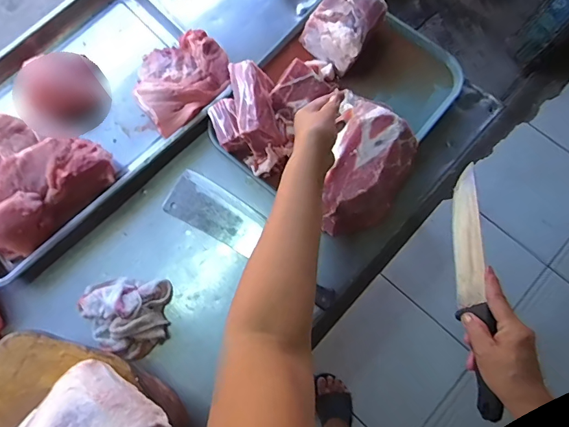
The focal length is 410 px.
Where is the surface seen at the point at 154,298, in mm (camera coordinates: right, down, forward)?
(-228, 149, 706)

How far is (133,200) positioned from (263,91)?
0.322 m

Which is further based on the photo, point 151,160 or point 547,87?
point 547,87

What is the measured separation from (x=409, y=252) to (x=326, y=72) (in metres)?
0.780

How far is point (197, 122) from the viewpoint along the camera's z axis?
0.769 metres

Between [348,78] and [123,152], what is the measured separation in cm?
47.6

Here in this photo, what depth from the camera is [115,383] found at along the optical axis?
53.8cm

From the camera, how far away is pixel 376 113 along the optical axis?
0.695m

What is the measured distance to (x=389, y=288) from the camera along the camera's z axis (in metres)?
1.394

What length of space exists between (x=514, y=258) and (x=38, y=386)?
4.699 ft

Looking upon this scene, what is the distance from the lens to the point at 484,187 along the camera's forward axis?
157.7 cm

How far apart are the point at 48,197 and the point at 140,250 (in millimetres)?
182

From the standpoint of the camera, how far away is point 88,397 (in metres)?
0.504

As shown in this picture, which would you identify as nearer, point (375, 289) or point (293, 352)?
point (293, 352)

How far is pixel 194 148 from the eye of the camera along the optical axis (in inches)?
30.82

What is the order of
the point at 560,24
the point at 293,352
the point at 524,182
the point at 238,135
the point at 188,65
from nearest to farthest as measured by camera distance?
the point at 293,352 < the point at 238,135 < the point at 188,65 < the point at 560,24 < the point at 524,182

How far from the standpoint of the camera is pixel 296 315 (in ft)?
1.250

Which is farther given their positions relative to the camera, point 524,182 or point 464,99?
point 524,182

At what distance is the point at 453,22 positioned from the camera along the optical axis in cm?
171.4

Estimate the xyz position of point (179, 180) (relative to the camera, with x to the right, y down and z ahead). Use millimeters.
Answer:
(-200, -63, 771)

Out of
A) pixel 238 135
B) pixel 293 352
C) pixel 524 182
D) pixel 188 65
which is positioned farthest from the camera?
pixel 524 182

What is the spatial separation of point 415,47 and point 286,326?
2.271 ft

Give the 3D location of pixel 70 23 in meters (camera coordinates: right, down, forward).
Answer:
(-0.458, -0.407, 0.858)
